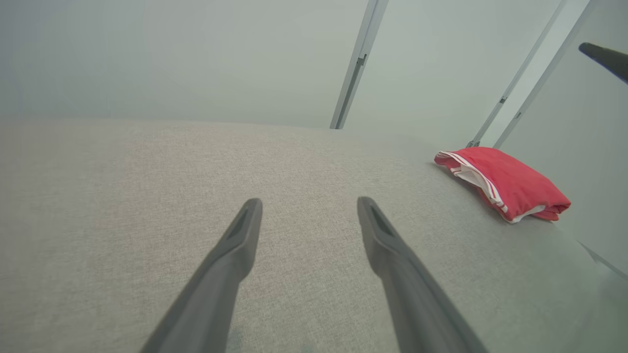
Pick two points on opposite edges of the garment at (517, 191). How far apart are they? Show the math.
Real size ~ 20.0 cm
Opposite edges: (464, 148), (553, 220)
Size in the image = sqrt((553 - 464)**2 + (220 - 148)**2) = 114 px
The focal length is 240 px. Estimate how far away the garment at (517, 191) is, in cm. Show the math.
Depth = focal length * real size / size in the image = 240 * 20.0 / 114 = 42.1 cm
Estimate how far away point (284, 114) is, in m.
0.762
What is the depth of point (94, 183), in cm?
21.6
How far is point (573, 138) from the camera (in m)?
0.969
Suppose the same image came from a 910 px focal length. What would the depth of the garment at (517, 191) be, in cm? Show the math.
Depth = focal length * real size / size in the image = 910 * 20.0 / 114 = 159.6 cm
